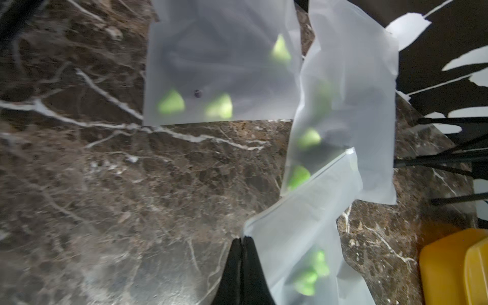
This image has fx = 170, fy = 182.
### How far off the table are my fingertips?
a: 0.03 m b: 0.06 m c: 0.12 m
c

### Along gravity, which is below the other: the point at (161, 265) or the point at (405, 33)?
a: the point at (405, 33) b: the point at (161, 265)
b

